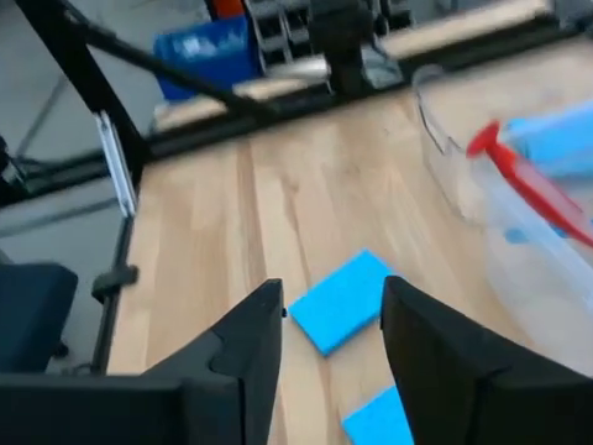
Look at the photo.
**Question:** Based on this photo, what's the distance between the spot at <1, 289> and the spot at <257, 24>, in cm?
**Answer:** around 172.6 centimeters

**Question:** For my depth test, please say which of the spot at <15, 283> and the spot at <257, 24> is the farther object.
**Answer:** the spot at <257, 24>

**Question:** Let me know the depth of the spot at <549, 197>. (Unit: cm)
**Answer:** around 27.4 centimeters

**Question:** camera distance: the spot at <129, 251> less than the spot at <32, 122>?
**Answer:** yes

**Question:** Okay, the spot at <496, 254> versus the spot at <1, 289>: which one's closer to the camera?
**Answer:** the spot at <496, 254>

